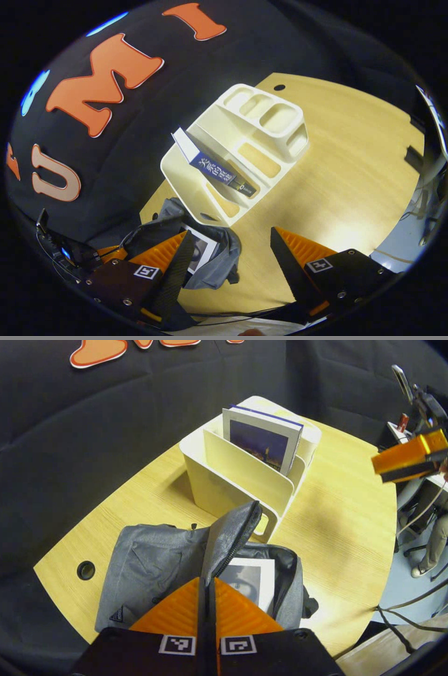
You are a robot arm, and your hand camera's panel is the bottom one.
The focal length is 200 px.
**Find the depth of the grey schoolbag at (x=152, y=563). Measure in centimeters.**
37.1 centimeters

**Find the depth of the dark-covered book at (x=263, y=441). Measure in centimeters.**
37.3 centimeters

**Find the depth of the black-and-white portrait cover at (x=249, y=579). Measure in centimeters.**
33.8 centimeters

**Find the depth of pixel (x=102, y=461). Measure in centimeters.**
41.0 centimeters

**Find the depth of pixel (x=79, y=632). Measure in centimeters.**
28.0 centimeters

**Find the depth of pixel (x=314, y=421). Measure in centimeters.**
82.8 centimeters

